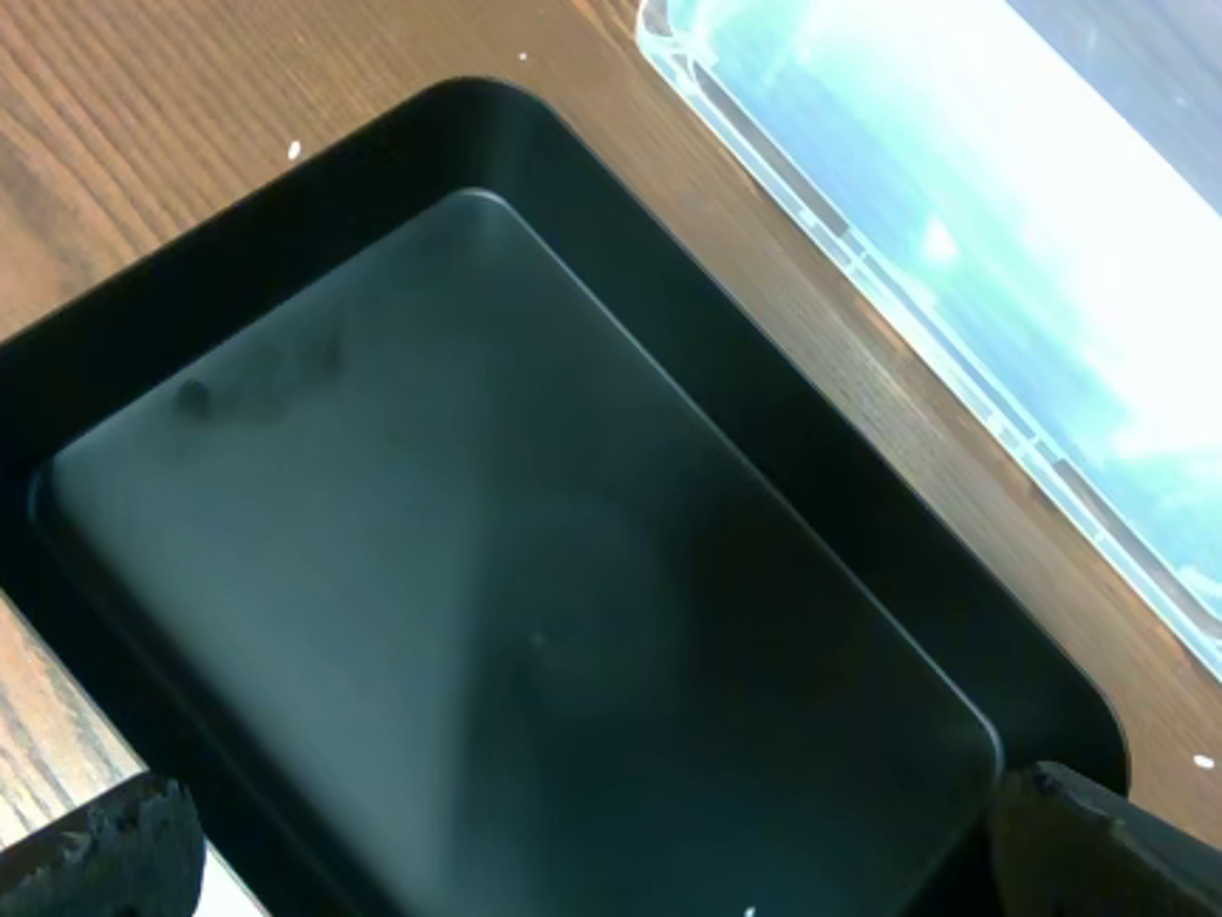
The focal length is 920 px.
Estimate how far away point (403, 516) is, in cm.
25.8
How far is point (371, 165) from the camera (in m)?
0.26
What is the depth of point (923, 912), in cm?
25.1
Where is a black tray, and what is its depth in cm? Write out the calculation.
Location: (473, 564)
Opposite edges: (249, 887), (803, 377)
Size in pixels = sqrt((803 - 249)^2 + (887 - 377)^2) = 753 px
Physical size ≈ 19.1 cm
Distance from the camera = focal length * physical size / size in pixels = 920 * 19.1 / 753 = 23.3 cm
